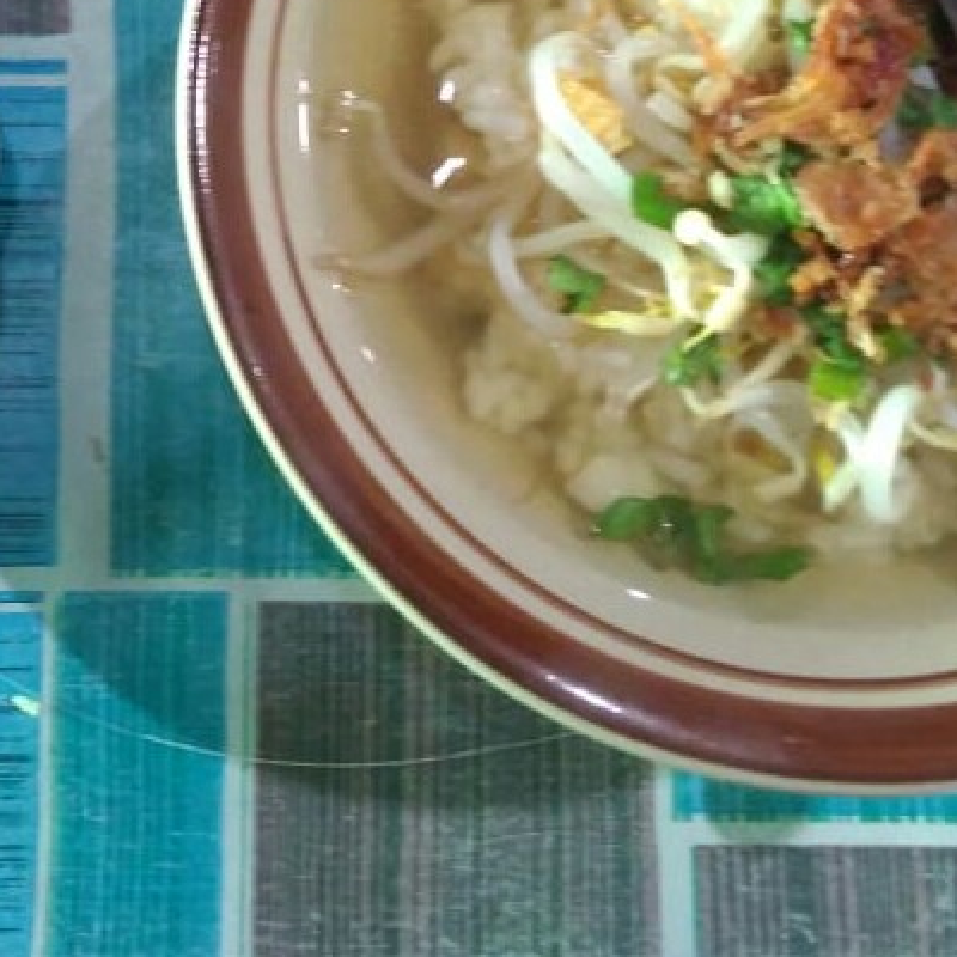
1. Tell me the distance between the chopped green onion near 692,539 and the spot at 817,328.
Roughly 35 millimetres.
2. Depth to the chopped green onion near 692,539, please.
Roughly 408 millimetres.
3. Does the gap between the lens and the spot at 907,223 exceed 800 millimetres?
No.
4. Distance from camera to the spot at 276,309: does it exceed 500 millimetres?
No.
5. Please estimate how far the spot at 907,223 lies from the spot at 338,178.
Roughly 79 millimetres.
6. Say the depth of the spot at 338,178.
Roughly 405 millimetres.
